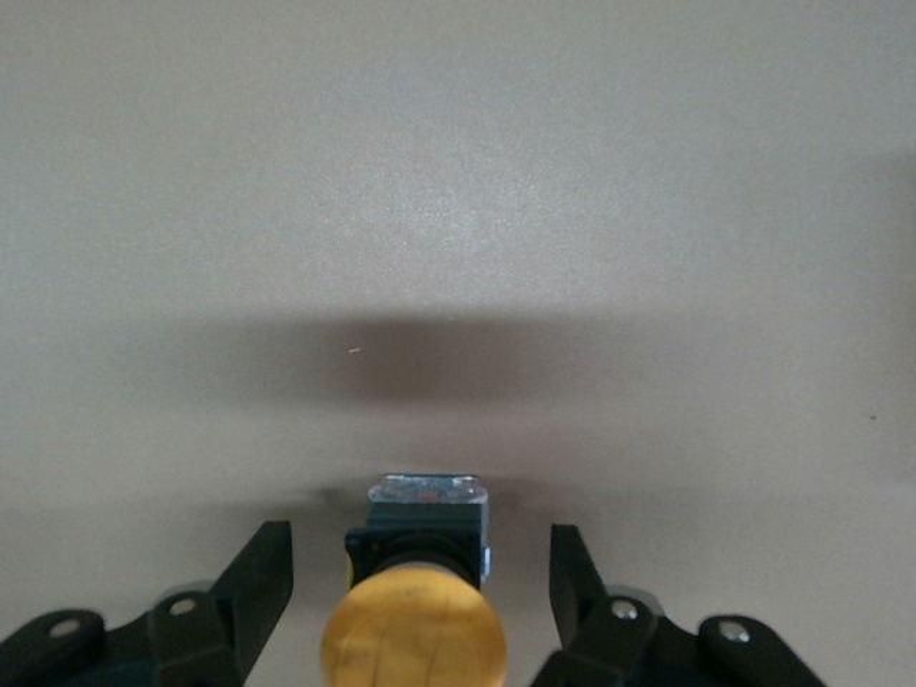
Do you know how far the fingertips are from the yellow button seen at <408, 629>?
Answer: 5.1 cm
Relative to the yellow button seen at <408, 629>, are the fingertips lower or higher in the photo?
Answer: higher
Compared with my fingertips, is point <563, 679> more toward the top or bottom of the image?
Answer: bottom
